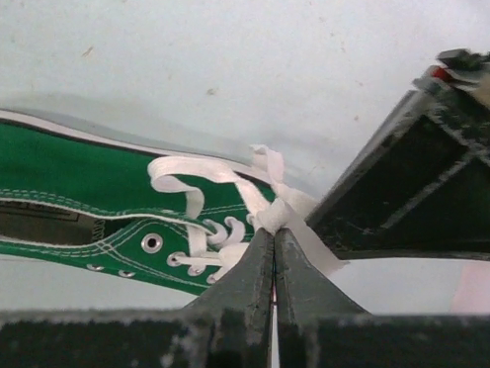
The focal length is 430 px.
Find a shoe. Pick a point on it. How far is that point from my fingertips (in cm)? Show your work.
Where the fingertips would meet: at (272, 236), depth ≈ 14.9 cm
Shoe: at (16, 185), depth ≈ 17.7 cm
Ahead = object depth - fingertip depth = 17.7 - 14.9 = 2.8 cm
Right of the fingertips ≈ -10.7 cm
Down from the fingertips ≈ -1.8 cm
Total distance = sqrt(ahead^2 + right^2 + down^2) = sqrt(2.8^2 + (-10.7)^2 + (-1.8)^2) = 11.2 cm
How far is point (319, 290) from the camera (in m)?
0.090
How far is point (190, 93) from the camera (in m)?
0.269
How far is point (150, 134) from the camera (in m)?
0.260
